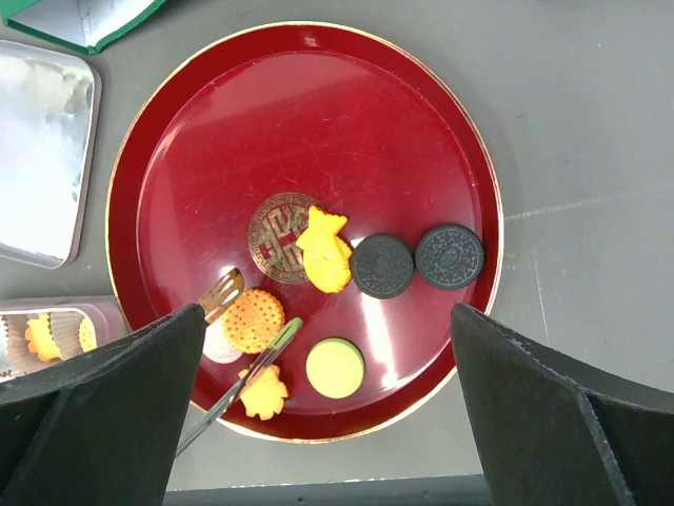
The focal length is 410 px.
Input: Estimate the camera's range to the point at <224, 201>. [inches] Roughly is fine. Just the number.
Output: 13
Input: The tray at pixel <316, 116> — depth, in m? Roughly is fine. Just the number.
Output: 0.31
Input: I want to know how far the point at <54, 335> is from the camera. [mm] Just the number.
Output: 342
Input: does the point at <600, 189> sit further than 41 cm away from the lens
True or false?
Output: False
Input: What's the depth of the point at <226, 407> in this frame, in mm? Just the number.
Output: 321
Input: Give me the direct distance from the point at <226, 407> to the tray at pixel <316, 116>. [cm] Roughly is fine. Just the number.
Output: 23
